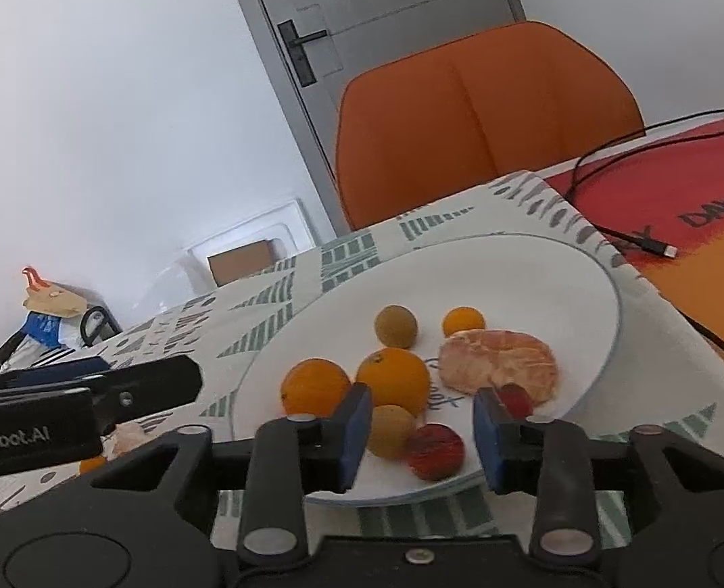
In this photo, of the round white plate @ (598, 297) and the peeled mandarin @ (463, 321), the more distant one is the peeled mandarin.
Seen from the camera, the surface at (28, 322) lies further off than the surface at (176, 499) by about 1633 mm.
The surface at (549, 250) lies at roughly 271 mm from the camera.
